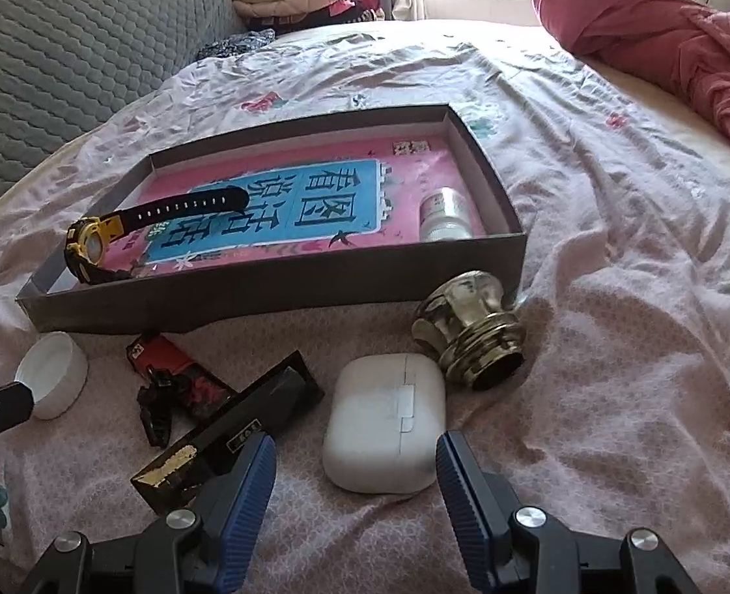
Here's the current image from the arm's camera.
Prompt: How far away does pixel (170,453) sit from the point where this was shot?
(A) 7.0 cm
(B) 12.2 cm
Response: B

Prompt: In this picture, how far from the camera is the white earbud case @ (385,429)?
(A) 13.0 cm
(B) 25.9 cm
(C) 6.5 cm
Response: A

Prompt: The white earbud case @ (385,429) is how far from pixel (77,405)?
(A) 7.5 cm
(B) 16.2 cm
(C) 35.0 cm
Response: B

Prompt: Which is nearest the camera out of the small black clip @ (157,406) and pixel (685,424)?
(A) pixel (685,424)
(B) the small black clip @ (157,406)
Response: A

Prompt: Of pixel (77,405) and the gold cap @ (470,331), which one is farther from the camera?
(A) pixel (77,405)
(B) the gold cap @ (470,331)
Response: A

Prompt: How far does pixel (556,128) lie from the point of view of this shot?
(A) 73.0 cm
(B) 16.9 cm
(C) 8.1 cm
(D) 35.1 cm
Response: D

